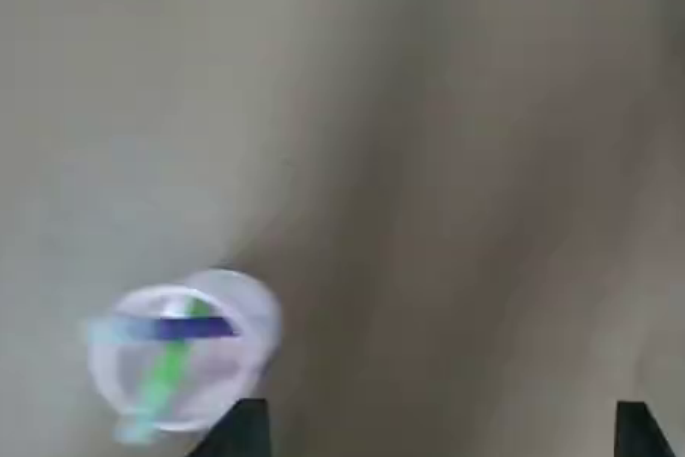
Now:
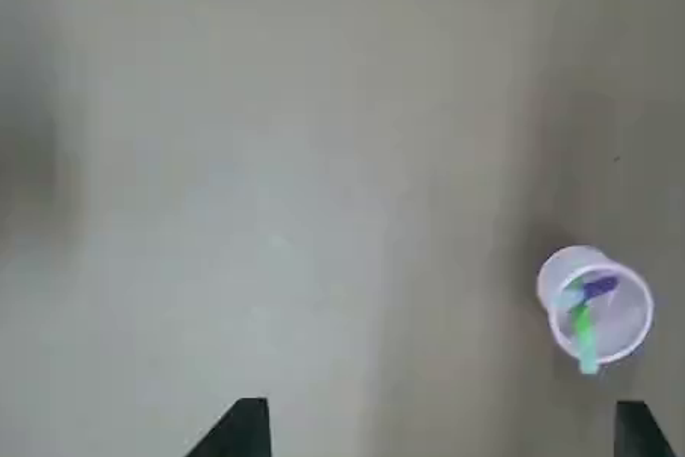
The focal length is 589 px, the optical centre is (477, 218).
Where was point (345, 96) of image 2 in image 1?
out of view
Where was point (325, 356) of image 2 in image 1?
out of view
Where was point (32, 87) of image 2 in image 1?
out of view
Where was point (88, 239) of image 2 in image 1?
out of view
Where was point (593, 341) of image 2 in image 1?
[163, 397]
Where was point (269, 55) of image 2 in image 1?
out of view
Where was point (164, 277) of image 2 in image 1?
out of view
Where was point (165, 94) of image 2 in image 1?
out of view
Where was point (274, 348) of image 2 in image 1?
out of view
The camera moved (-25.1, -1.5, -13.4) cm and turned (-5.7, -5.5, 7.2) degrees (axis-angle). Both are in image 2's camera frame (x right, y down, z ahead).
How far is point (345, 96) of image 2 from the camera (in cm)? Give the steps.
In image 1: out of view, so can't triangulate
Depth by eye ≈ 56.4 cm
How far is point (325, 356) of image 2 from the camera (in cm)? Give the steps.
In image 1: out of view, so can't triangulate
Depth by eye ≈ 60.5 cm
